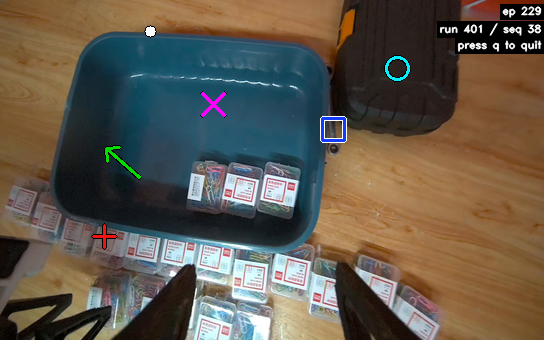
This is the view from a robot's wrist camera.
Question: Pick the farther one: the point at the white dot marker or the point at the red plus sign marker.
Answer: the point at the white dot marker

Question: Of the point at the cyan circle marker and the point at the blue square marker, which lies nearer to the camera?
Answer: the point at the cyan circle marker

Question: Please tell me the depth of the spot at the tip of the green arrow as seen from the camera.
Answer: around 0.327 m

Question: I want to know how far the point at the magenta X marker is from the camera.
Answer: around 0.322 m

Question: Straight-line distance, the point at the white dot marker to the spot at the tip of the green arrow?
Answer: around 0.216 m

